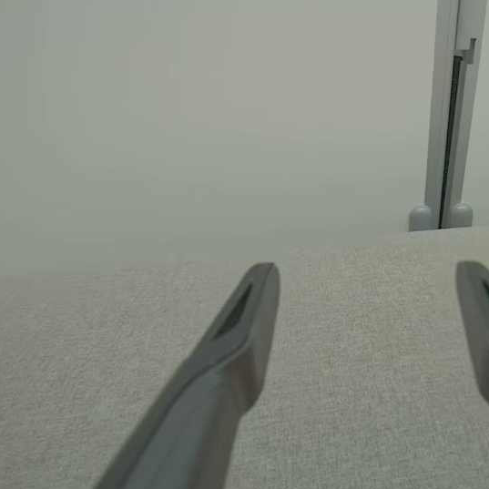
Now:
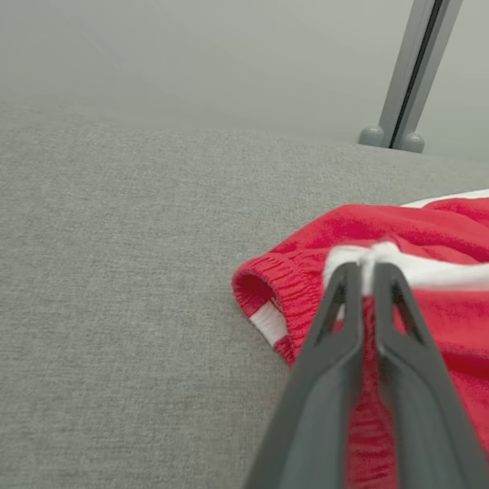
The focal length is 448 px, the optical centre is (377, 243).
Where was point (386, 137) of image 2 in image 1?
[434, 214]
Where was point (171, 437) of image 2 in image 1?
out of view
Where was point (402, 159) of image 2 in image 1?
[455, 238]
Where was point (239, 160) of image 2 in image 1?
[308, 276]
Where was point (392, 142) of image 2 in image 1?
[440, 217]
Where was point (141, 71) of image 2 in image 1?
[204, 207]
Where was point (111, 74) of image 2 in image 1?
[179, 215]
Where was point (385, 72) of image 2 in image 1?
[420, 155]
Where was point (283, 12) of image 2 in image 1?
[318, 127]
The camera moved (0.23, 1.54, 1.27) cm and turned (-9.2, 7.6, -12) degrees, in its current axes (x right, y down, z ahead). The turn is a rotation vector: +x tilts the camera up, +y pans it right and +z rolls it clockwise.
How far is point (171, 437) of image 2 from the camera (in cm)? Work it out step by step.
Same point in image 1: out of view, so can't triangulate
Depth by eye ≈ 17.2 cm
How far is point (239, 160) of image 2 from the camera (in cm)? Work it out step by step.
Same point in image 1: (308, 276)
Lens distortion: small
Without the rotation = (308, 276) rotated by (9.2, -7.6, 12) degrees = (248, 182)
Shift in y = 182 − 160 = 22 px
Pixels from centre = 182 − 243 = -61 px
Depth = (focal length × move down − pixels from centre × move ahead) / shift = (448 × 1.54 − (-61) × 1.27) / 22 = (689.92 − (-77.47)) / 22 = 767.39 / 22 = 34.9 cm
